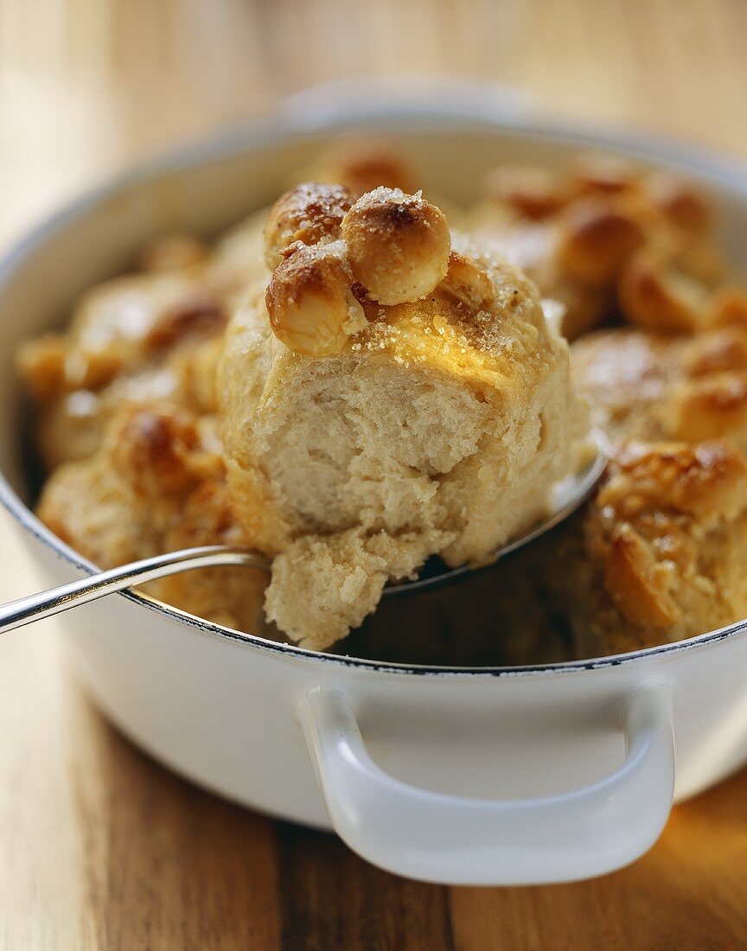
The nearer to the camera, of the point at <620, 274> and the torn bread roll at <386, 409>, is the torn bread roll at <386, 409>.
In camera coordinates, the point at <501, 297> has a depth of 11.7 inches.
The point at <18, 418> sits 15.7 inches from the camera.
The depth of the point at <27, 735> is 14.1 inches.
